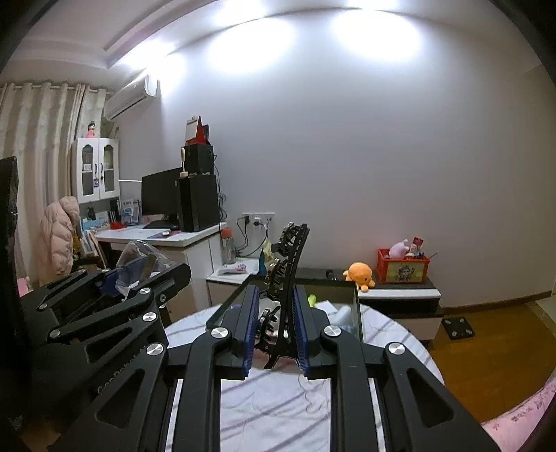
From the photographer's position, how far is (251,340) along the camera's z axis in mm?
79

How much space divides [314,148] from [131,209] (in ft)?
6.093

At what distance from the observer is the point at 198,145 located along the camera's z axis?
4.065 ft

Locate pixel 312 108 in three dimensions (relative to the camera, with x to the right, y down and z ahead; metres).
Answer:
(0.257, -0.863, 1.227)

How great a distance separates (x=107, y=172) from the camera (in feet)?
5.723

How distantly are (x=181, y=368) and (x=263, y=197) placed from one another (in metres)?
1.452

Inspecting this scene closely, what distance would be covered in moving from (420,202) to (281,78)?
1.287 metres

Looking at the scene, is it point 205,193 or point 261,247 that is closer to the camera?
point 205,193

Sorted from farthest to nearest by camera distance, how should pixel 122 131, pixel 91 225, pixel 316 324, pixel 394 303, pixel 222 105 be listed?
pixel 122 131 → pixel 91 225 → pixel 222 105 → pixel 394 303 → pixel 316 324

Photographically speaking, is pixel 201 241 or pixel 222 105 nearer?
pixel 201 241

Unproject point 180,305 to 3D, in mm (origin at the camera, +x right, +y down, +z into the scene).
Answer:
(-603, 440, 1253)

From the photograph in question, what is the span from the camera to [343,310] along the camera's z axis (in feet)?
1.229

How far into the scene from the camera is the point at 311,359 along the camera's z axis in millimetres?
66

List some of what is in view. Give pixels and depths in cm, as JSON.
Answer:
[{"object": "bottle", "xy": [139, 264], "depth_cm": 12.9}, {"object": "red box", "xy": [405, 269], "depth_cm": 110.3}, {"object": "black-rimmed pink box", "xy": [356, 306], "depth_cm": 40.6}, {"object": "black hair clip", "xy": [287, 275], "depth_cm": 11.7}, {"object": "striped bed", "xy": [278, 400], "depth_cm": 24.4}, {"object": "orange plush", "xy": [360, 275], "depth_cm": 111.4}]

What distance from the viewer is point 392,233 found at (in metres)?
1.277

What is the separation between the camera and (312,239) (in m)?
1.449

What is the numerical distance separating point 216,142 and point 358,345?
166.9cm

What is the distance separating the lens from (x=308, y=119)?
49.49 inches
